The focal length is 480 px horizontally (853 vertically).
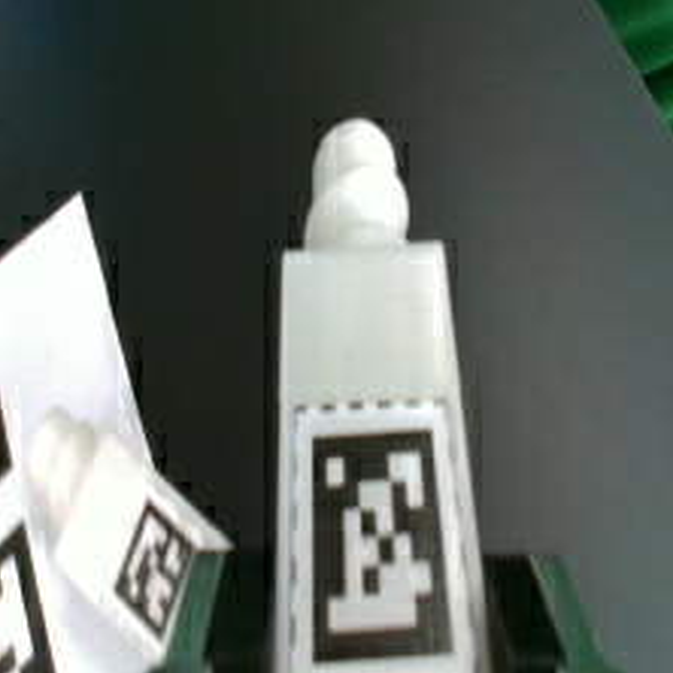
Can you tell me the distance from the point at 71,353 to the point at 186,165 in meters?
0.069

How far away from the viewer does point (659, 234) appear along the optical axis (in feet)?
0.704

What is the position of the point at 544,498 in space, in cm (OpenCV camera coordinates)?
(8.3, 3.7, 19.2)

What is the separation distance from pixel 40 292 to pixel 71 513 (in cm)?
7.9

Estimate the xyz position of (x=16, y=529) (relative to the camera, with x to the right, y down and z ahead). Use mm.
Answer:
(-128, 43, 194)

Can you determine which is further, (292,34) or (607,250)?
(292,34)

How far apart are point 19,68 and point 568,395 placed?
27.5 centimetres

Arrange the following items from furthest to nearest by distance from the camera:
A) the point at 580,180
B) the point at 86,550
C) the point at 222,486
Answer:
the point at 580,180 → the point at 222,486 → the point at 86,550

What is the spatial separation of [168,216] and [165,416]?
2.14 inches

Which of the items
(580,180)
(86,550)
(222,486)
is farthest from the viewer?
(580,180)

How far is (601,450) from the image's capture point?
19.5cm

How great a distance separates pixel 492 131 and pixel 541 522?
0.104m

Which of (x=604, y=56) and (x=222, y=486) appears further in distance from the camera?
(x=604, y=56)

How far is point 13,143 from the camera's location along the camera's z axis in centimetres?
23.3

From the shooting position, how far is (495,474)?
0.637 ft

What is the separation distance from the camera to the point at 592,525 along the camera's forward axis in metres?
0.189

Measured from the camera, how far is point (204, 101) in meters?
0.236

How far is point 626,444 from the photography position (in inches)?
7.70

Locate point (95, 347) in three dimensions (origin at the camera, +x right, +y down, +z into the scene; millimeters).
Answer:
(-104, 3, 209)

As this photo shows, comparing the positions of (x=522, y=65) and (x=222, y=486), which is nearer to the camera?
(x=222, y=486)

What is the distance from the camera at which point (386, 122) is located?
0.231m

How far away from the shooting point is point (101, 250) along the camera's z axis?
21.9 centimetres
